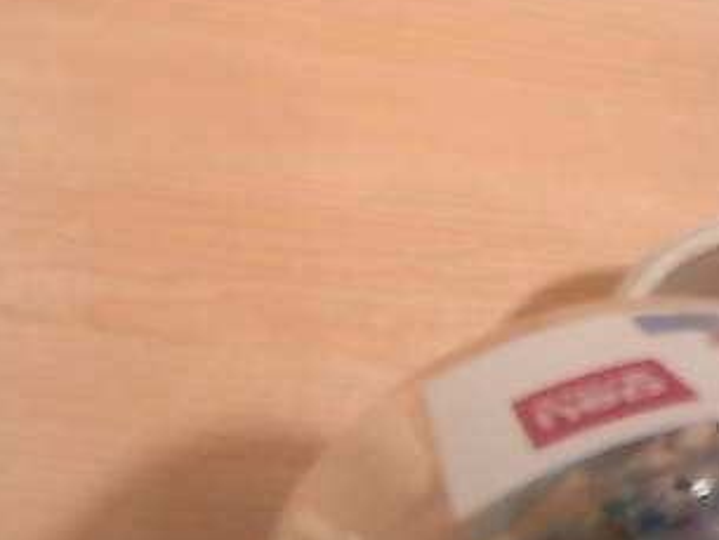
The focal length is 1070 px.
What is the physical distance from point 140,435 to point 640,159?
14.2 cm

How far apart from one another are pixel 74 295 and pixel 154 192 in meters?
0.032

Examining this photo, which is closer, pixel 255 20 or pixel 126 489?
pixel 126 489

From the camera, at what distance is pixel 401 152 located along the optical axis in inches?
10.73

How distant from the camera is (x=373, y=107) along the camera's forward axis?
27.5cm

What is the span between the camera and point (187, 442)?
0.822 feet

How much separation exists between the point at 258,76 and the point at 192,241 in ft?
0.156

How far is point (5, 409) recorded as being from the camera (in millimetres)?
250

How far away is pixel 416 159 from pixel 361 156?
0.014 meters

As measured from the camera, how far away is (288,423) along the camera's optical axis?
0.253 meters

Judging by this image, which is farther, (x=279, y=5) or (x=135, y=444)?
(x=279, y=5)

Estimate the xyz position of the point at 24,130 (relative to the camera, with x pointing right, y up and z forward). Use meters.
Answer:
(-0.085, 0.035, 0.267)

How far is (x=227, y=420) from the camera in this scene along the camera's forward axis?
0.252m

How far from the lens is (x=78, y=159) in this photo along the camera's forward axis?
26.7 centimetres

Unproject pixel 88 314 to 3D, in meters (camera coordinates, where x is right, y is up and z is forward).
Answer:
(-0.065, -0.011, 0.257)

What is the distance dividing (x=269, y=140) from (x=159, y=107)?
30 mm

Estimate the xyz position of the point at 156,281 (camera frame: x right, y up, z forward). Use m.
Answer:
(-0.049, -0.003, 0.260)

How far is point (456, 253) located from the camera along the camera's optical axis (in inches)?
10.49

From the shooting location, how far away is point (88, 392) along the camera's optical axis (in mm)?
252

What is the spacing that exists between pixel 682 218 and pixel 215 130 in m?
0.121
